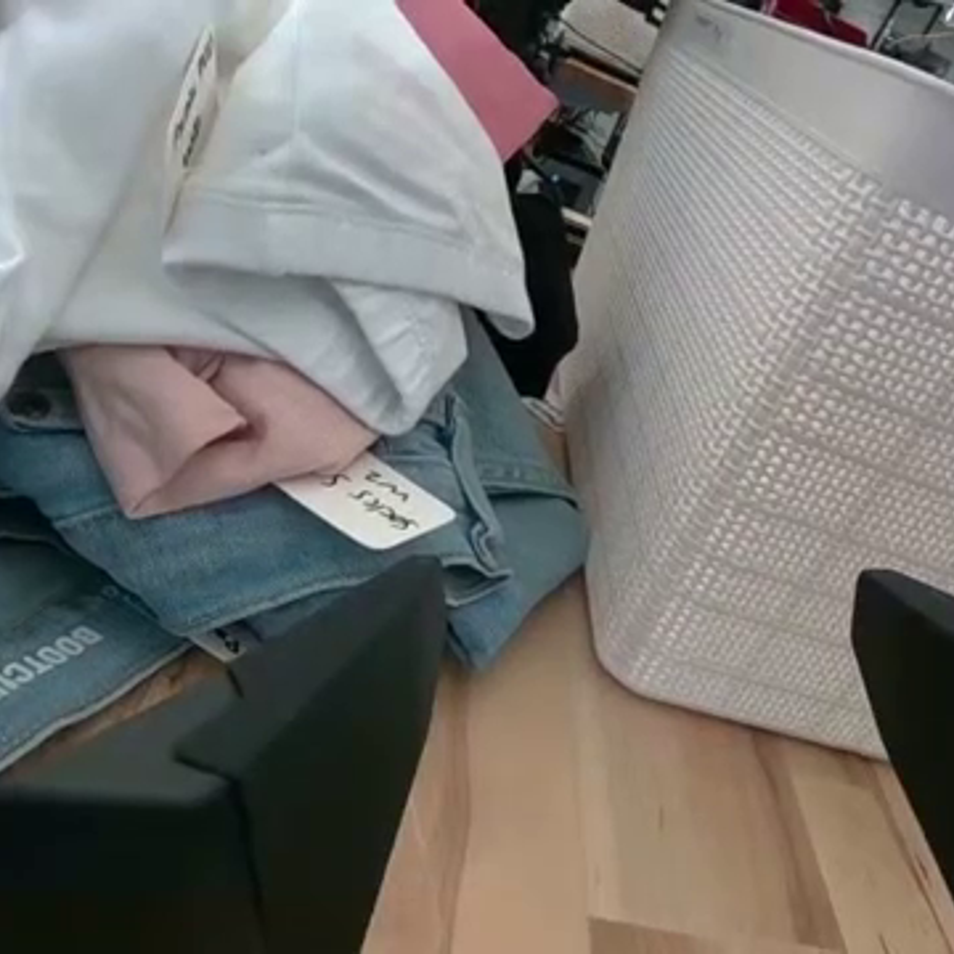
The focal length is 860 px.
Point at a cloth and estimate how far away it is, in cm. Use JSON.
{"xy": [208, 422], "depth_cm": 23.1}
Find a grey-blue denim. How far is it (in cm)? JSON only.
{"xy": [226, 565], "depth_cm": 24.7}
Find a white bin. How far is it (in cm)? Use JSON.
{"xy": [931, 348], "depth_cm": 23.7}
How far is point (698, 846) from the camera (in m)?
0.276
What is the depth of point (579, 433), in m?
0.430
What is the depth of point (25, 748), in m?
0.209
